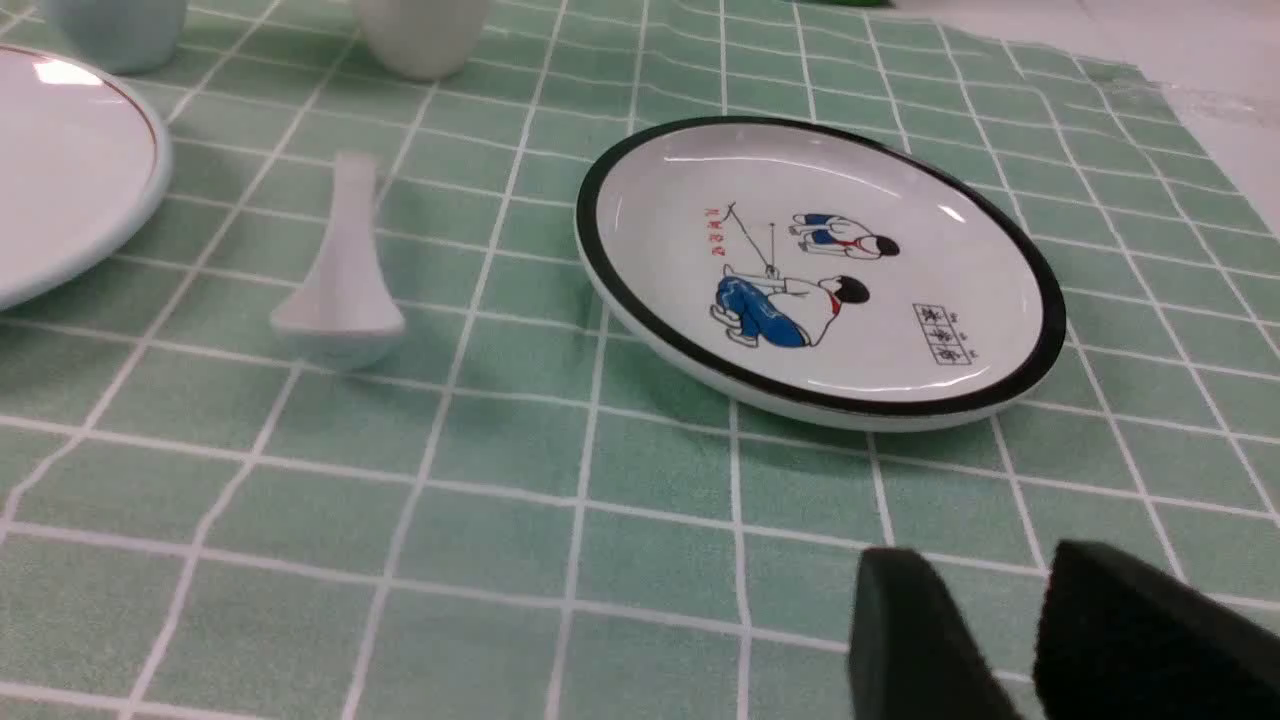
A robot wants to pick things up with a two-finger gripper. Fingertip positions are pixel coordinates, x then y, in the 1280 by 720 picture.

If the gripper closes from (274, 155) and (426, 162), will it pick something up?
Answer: No

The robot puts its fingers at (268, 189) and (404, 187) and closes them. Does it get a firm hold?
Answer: No

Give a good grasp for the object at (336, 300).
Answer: [[290, 254], [407, 250]]

